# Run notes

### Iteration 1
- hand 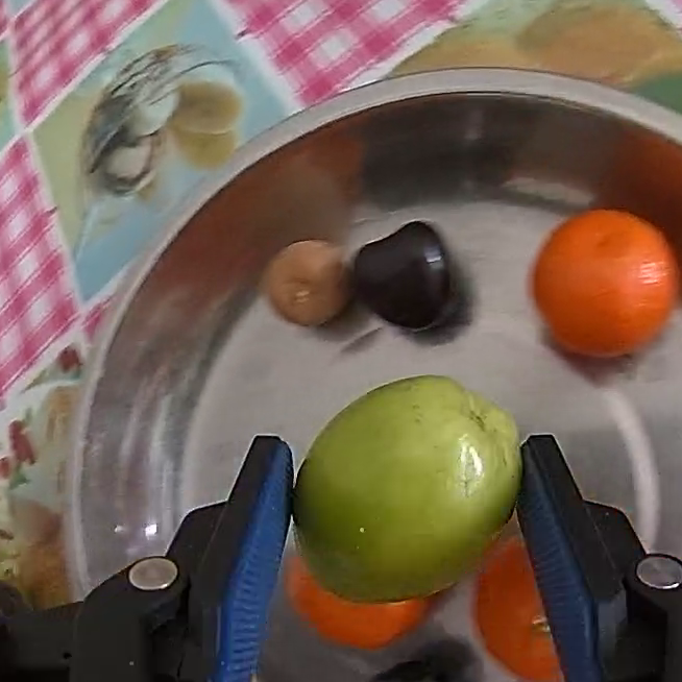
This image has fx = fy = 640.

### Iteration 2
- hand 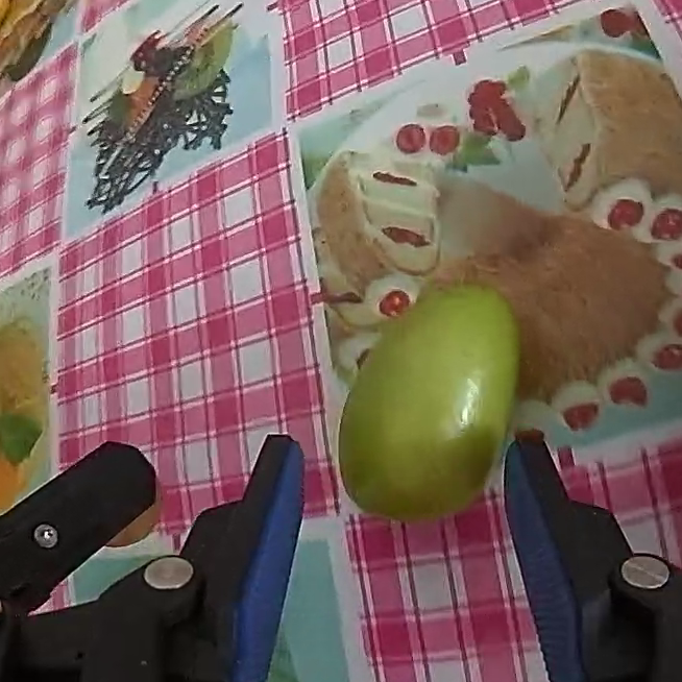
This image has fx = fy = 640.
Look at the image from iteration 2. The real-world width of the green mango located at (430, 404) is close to 3.6 cm.
